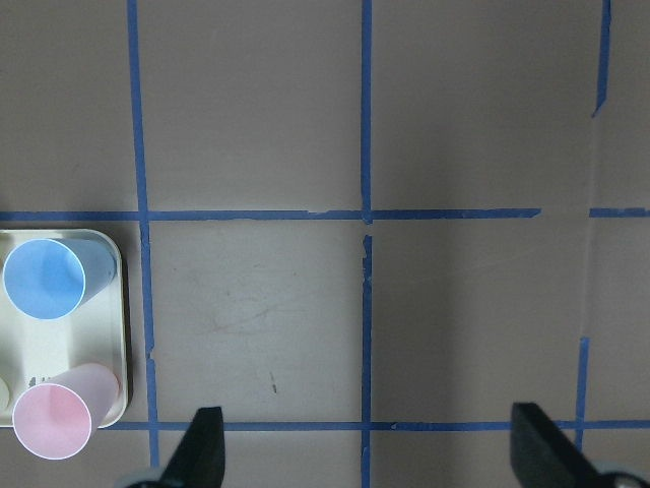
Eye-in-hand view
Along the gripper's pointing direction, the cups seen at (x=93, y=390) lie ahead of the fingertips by 11.8 in.
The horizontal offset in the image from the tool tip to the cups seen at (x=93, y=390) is 9.9 in left.
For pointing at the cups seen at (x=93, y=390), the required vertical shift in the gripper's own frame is down.
